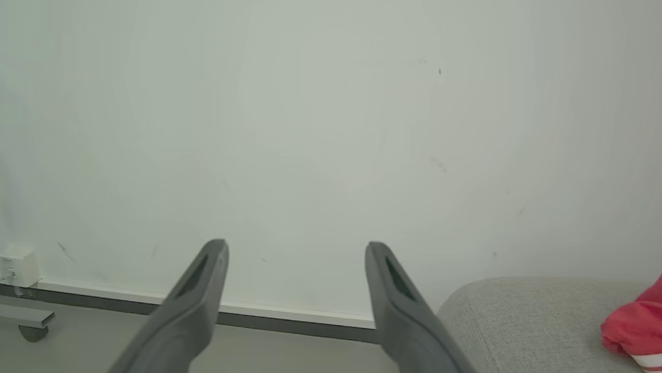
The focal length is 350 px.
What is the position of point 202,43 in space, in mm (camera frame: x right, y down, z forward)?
(-238, -264, 657)

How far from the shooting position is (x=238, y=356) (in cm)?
73.6

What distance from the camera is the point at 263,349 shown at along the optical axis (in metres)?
0.762

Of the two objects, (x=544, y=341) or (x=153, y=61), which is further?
(x=153, y=61)

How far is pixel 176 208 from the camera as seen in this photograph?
29.82 inches

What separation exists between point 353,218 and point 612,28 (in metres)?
0.516

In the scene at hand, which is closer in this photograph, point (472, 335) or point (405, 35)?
point (472, 335)

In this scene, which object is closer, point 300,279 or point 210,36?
point 210,36

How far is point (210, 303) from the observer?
3.26 inches

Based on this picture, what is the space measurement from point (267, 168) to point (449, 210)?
14.54 inches

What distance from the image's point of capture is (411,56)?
63.0 cm

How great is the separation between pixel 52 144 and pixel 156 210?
27.8 cm

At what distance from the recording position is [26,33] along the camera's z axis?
0.682 metres

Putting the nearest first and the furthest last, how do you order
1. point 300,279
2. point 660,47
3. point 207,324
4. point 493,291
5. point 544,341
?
point 207,324 < point 544,341 < point 493,291 < point 660,47 < point 300,279

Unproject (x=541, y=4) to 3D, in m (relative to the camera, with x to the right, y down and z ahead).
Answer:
(0.323, -0.280, 0.589)

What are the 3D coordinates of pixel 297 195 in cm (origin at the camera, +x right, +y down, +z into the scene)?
(-7.2, 1.8, 72.0)

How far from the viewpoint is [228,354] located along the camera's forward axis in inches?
29.23

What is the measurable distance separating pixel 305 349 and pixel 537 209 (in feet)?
1.843

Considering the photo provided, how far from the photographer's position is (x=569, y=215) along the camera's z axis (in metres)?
0.675

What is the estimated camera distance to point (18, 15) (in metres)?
0.674

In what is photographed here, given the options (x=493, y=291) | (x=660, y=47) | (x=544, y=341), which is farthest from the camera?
(x=660, y=47)

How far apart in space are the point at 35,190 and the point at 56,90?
0.863 feet

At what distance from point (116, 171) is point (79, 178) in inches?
4.04
